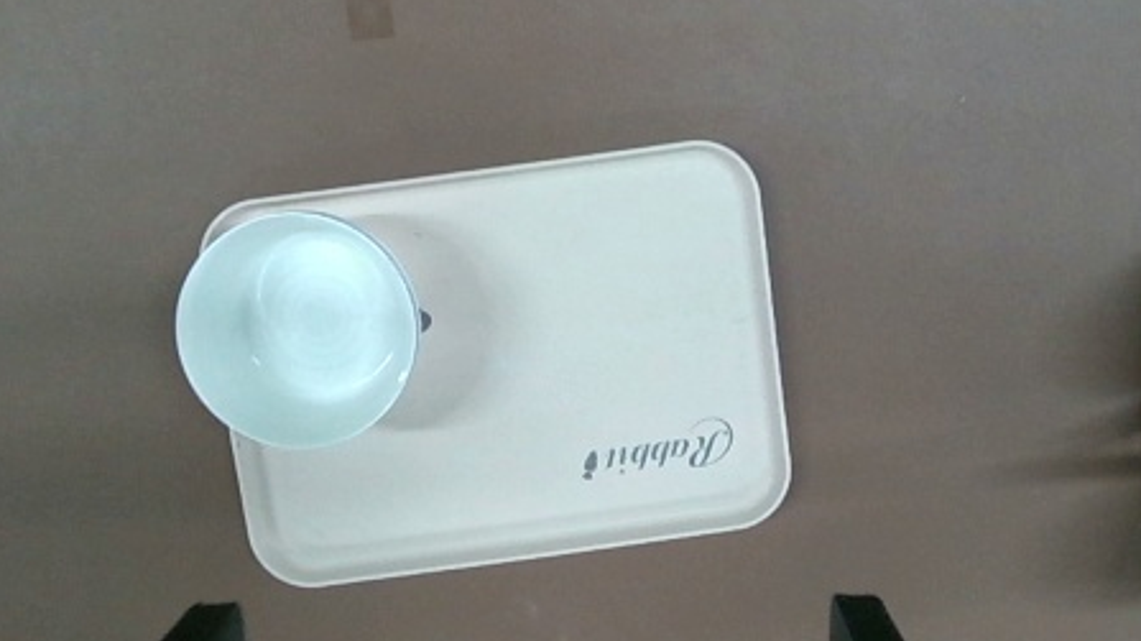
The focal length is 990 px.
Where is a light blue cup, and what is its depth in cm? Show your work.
Pixel: (299, 315)
Edges: (190, 276), (405, 384)
Size in pixels = √((405 - 190)² + (384 - 276)²) = 241 px
Actual size ≈ 11.9 cm
Depth = focal length · actual size / size in pixels = 990 · 11.9 / 241 = 48.9 cm
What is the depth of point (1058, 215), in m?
0.56
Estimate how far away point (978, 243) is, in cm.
55.6
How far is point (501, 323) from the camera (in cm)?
55.2
